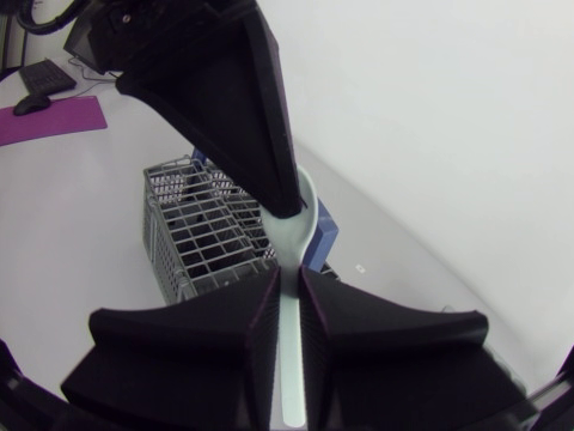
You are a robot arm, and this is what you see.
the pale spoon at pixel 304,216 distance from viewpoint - 112 mm
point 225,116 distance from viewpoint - 79 mm
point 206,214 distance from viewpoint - 273 mm
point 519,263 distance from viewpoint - 486 mm
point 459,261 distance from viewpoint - 601 mm
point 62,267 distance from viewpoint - 261 mm
